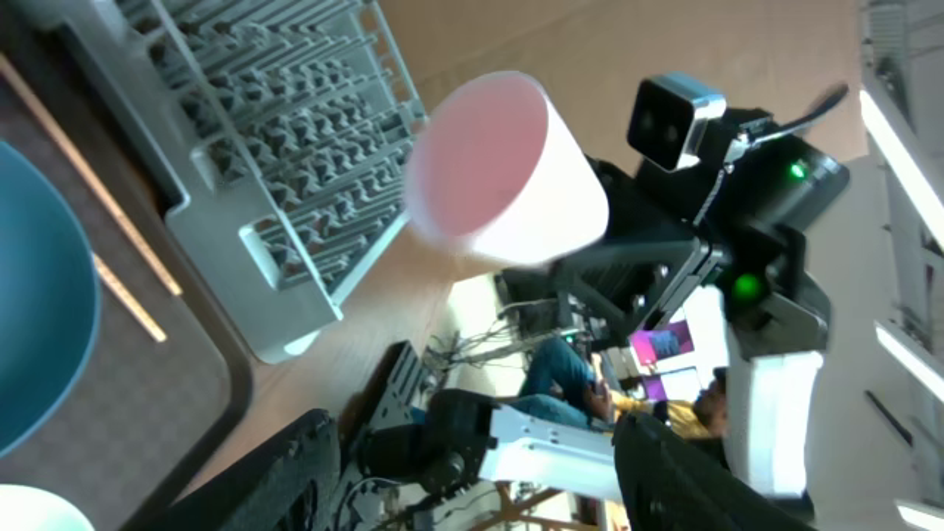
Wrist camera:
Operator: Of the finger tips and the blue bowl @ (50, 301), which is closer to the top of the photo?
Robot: The blue bowl @ (50, 301).
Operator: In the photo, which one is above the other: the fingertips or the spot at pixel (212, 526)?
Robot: The fingertips.
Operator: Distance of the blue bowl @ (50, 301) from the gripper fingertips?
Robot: Approximately 30.9 cm.
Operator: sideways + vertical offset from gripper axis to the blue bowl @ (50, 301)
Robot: Left by 24.9 cm; down by 6.9 cm.
